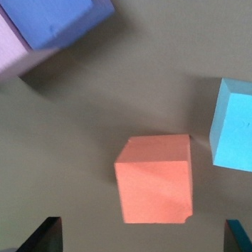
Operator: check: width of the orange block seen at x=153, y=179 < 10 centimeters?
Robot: Yep.
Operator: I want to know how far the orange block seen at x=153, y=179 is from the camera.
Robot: Around 8.8 inches.
